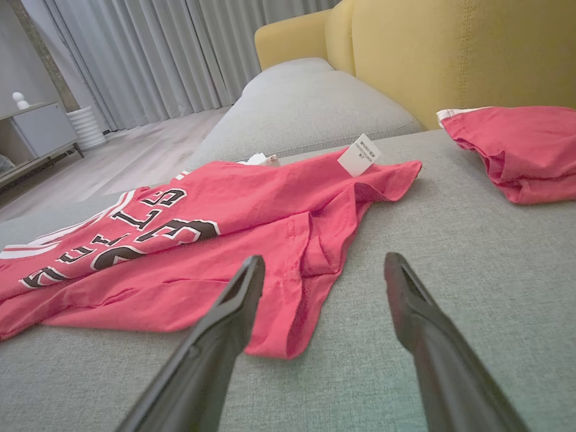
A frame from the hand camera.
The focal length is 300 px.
Range to the spot at (218, 318) (inches)? Round it.
Around 3 inches.
Range to the spot at (547, 323) (inches)? Round it.
Around 6 inches.
Range to the spot at (39, 85) (inches)? Round it.
Around 118 inches.
Range to the spot at (373, 379) (inches)? Round it.
Around 6 inches.
